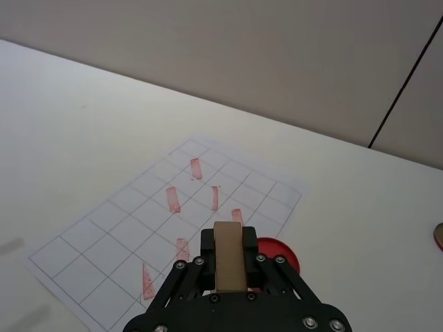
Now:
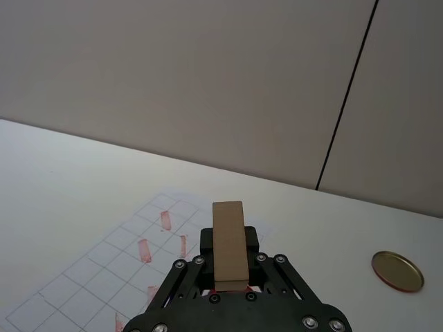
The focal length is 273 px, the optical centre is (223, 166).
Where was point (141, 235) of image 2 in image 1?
[169, 182]
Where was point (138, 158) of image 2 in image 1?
[168, 99]
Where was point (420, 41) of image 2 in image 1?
out of view
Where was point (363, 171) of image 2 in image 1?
[432, 129]
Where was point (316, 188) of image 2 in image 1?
[370, 146]
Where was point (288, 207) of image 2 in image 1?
[335, 165]
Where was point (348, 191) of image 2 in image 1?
[407, 152]
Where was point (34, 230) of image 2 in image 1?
[57, 169]
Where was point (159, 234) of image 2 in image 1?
[190, 183]
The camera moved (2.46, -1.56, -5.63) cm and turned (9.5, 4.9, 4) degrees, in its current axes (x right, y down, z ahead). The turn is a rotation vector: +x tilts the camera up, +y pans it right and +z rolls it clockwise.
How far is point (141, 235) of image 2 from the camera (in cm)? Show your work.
In image 1: (169, 182)
Lens distortion: small
Without the rotation = (169, 182) rotated by (-9.5, -4.9, -4) degrees = (145, 234)
Shift in x = 145 - 141 = 4 px, too small to triangulate
Depth by eye: about 41.2 cm
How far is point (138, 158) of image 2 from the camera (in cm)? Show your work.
In image 1: (168, 99)
Lens distortion: small
Without the rotation = (168, 99) rotated by (-9.5, -4.9, -4) degrees = (142, 149)
Shift in y = 149 - 158 = -9 px, too small to triangulate
Depth by eye: about 58.7 cm
